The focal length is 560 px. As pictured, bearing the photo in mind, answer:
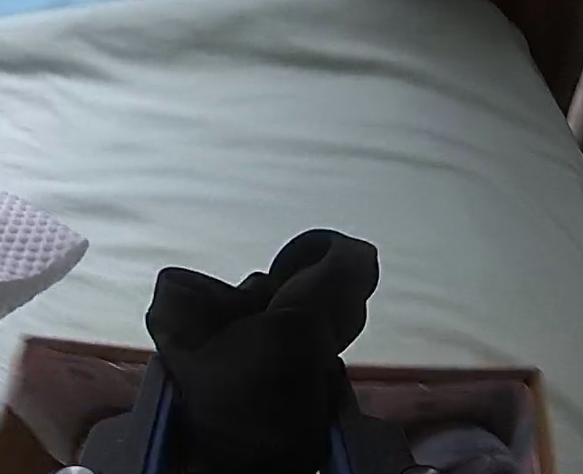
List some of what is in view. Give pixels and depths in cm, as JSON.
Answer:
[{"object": "pale green bed", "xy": [149, 123], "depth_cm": 57.8}, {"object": "cardboard box", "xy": [530, 390], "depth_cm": 29.9}]

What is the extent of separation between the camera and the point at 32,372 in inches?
12.41

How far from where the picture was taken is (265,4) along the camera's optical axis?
65.1 centimetres

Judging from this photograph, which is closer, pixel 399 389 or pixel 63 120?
pixel 399 389

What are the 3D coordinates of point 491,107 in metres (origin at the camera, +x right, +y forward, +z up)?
(0.222, 0.575, 0.141)

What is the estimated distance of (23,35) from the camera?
0.65 metres

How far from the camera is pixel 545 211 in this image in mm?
495

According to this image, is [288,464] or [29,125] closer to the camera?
[288,464]

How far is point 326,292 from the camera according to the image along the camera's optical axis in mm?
118

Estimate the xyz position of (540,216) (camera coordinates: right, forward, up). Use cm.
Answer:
(23.8, 49.2, 1.9)

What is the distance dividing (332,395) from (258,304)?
0.082 ft

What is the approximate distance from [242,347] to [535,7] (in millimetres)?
847

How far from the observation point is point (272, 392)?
10.4cm

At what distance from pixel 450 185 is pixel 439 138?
6.3 centimetres

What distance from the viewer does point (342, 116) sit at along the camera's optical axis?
0.57 m

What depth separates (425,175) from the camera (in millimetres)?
524

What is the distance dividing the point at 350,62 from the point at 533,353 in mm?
376

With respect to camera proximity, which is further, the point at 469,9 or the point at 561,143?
the point at 469,9
